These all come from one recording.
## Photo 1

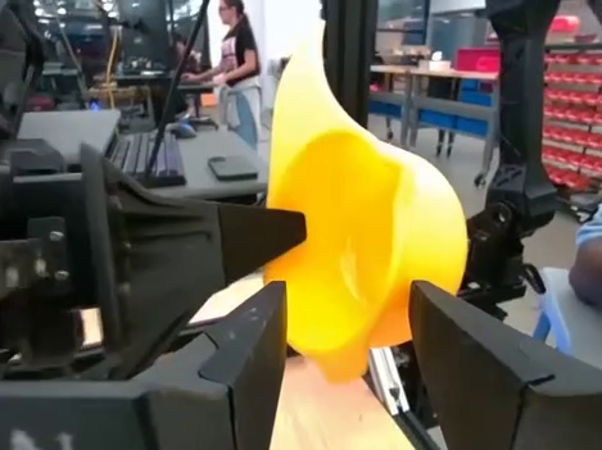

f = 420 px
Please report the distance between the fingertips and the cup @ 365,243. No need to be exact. 3cm
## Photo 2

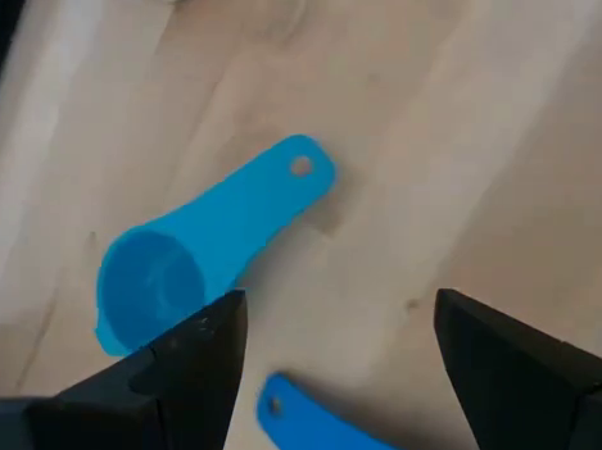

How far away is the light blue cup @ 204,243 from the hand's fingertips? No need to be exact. 9cm
